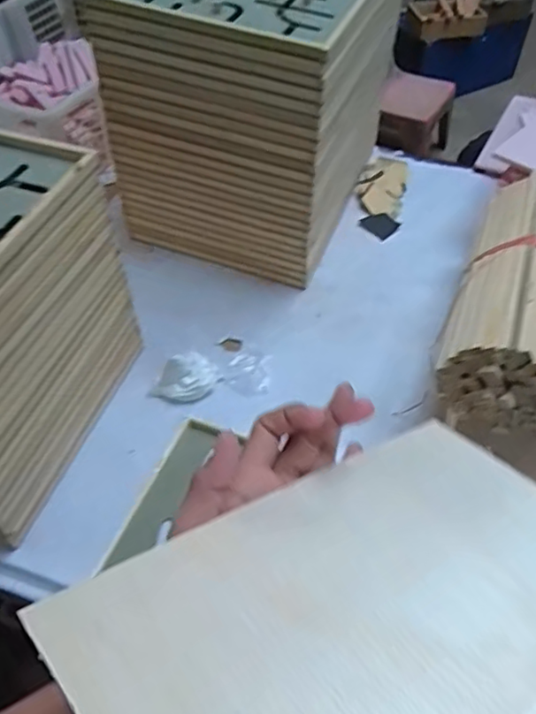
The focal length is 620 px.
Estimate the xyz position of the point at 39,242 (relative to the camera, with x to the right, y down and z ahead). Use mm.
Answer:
(-212, -107, 581)

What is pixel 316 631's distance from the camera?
0.272 metres

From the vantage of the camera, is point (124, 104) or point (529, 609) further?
point (124, 104)

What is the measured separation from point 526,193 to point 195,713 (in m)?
0.638

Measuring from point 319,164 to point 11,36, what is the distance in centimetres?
85.3

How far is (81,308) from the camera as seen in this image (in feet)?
2.270

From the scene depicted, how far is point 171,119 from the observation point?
81.4cm

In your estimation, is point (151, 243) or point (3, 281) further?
point (151, 243)

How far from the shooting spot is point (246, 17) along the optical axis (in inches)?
29.00

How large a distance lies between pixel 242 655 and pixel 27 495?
491 millimetres

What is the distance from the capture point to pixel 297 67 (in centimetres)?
67.1

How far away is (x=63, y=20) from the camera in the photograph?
1318mm

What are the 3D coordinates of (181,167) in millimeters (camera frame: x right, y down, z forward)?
(-121, -268, 871)

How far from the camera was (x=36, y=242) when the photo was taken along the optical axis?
0.580 metres

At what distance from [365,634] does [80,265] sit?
507 mm

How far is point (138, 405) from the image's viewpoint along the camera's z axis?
0.812m

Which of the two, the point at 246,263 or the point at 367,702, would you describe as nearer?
the point at 367,702

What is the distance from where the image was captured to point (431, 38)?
2.488 metres

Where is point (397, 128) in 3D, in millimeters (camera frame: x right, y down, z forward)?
(565, -997, 2634)

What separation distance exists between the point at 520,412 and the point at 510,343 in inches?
3.41

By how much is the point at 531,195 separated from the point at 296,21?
35.0 centimetres

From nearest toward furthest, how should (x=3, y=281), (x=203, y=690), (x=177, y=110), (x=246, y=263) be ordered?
(x=203, y=690) → (x=3, y=281) → (x=177, y=110) → (x=246, y=263)

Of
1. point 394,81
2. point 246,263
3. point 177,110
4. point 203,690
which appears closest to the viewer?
point 203,690
